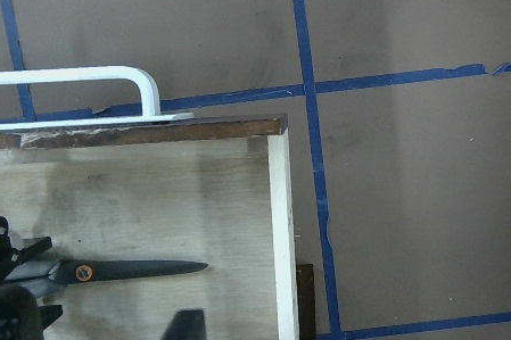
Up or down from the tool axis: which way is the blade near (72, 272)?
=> Down
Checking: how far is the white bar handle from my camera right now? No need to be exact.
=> ~308mm
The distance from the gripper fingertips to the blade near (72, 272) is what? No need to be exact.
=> ~261mm
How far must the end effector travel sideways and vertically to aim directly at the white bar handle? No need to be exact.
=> Left 119mm, up 72mm
